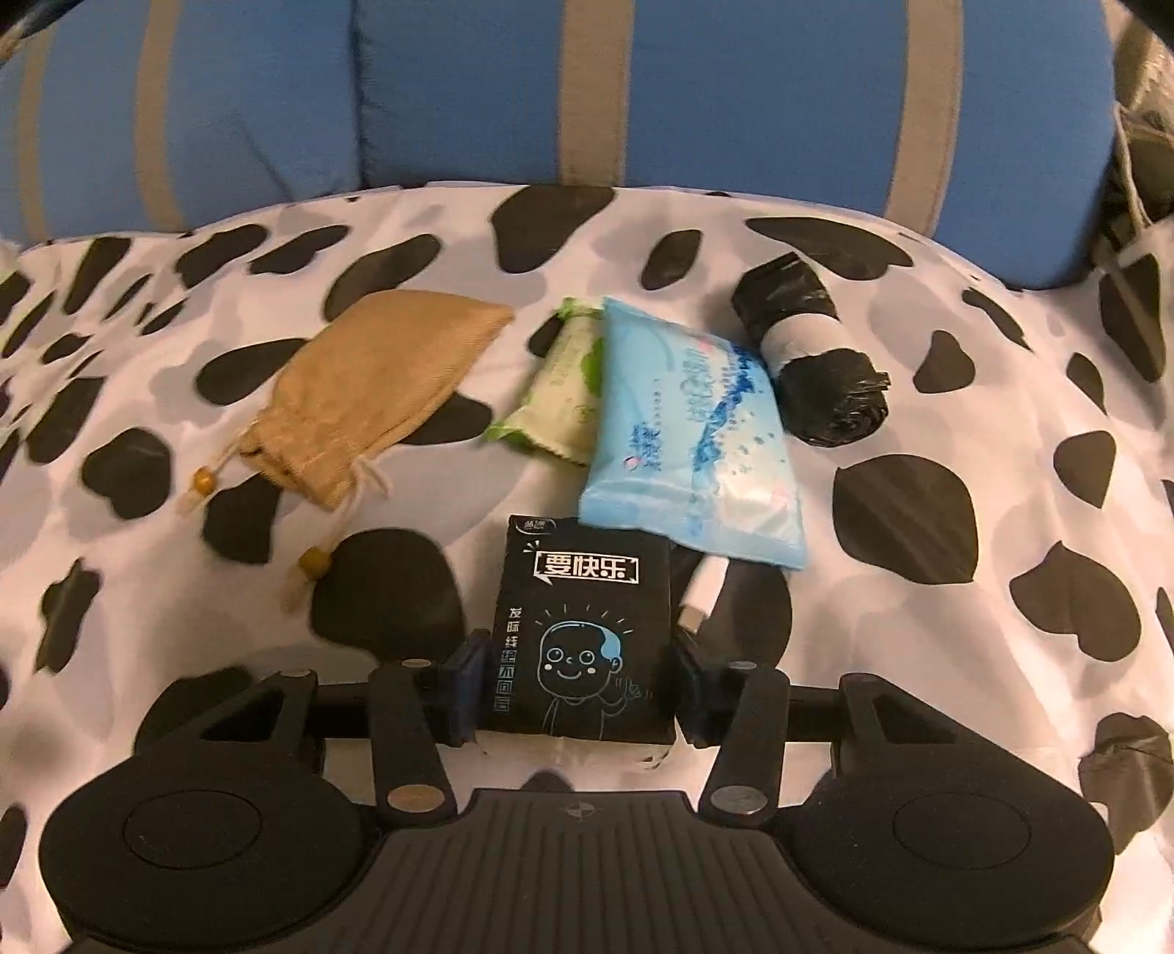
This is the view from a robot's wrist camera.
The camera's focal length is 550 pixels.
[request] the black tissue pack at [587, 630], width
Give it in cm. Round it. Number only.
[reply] 4
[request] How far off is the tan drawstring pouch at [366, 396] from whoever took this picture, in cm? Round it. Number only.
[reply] 22
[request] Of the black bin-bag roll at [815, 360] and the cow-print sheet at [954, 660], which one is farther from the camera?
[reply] black bin-bag roll
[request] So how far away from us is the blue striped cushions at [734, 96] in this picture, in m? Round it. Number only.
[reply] 0.26
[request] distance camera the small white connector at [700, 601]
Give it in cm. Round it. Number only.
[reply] 18
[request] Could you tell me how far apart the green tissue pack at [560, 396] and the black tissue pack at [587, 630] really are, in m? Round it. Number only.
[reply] 0.11
